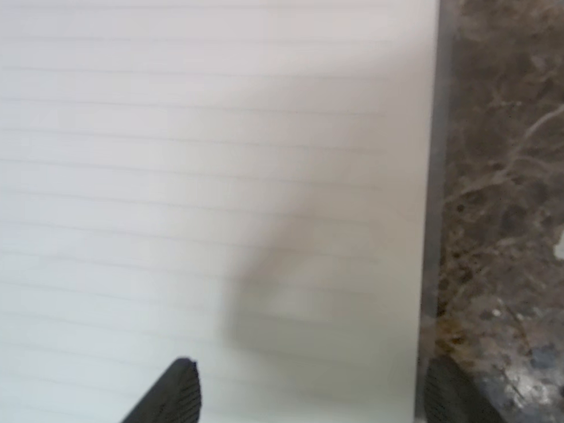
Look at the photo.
**whats the distance to the lined page at (197,218) from the gripper fingers
1: 20 cm
2: 10 cm
3: 40 cm
4: 5 cm**
4

